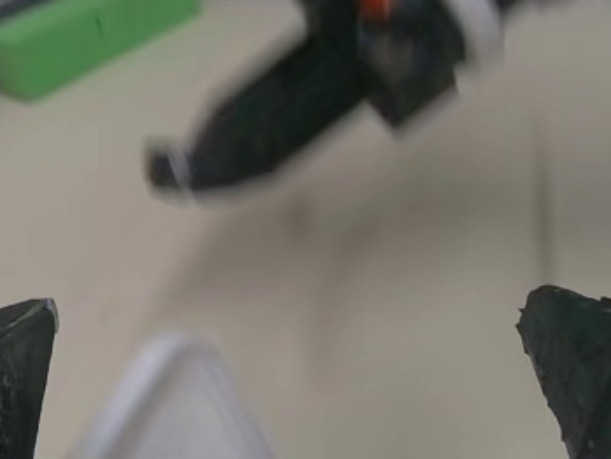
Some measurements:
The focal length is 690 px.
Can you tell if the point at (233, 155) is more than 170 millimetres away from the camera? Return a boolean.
True
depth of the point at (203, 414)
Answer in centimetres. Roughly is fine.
19 centimetres.
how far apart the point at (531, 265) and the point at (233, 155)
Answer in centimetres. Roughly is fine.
16 centimetres.
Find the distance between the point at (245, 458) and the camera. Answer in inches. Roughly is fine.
8 inches.
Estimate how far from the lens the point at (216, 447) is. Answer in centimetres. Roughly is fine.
19 centimetres.
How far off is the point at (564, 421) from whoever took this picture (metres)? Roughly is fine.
0.09 metres.
